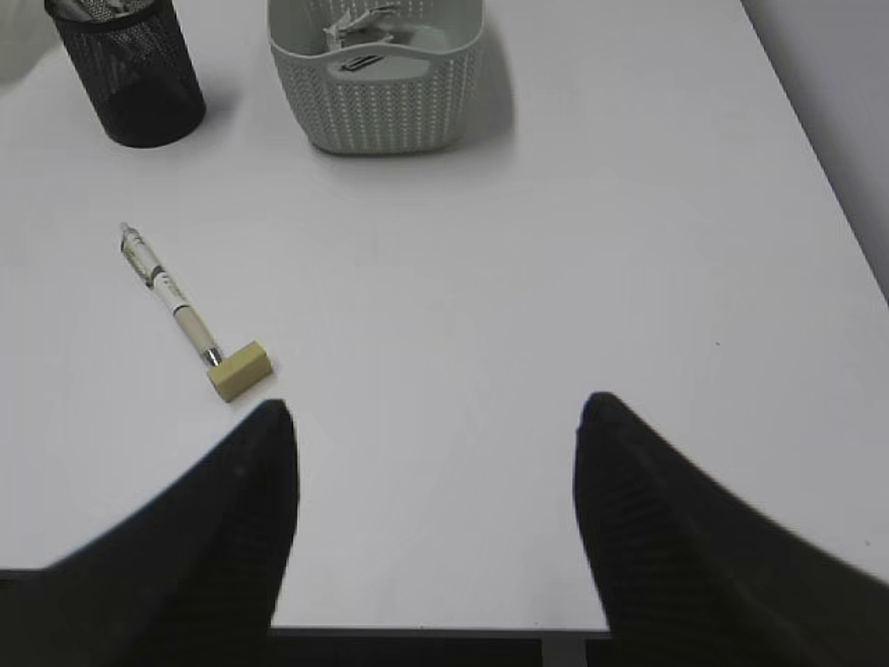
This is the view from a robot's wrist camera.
1. How far into the scene is the eraser, counting from the camera? Reply in plain English.
Looks like 14.6 in.
2. Please estimate the real-world length of the eraser, taking its longest visible dimension. Reply in plain English.
Around 1.2 in long.
3. How far is the basket from where the picture was taken? Reply in plain English.
The depth is 17.3 in.
